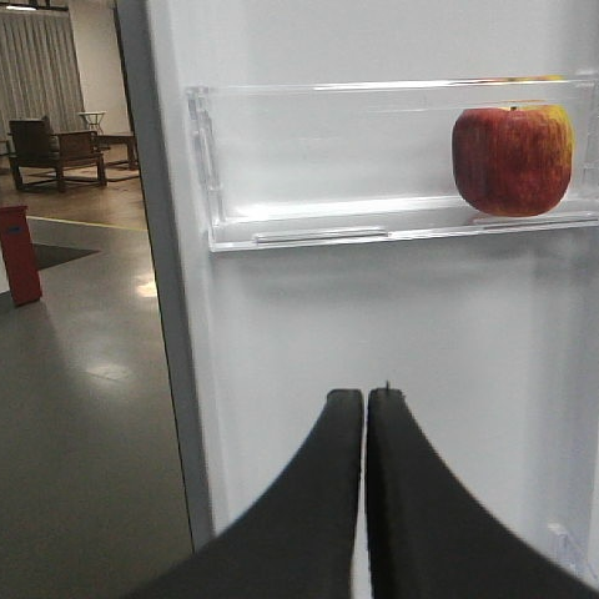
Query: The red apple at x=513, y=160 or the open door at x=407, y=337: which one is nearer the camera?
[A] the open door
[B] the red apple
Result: B
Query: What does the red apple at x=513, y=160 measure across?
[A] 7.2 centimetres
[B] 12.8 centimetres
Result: A
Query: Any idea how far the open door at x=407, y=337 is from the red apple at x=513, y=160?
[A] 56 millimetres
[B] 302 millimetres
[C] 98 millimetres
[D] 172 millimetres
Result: D
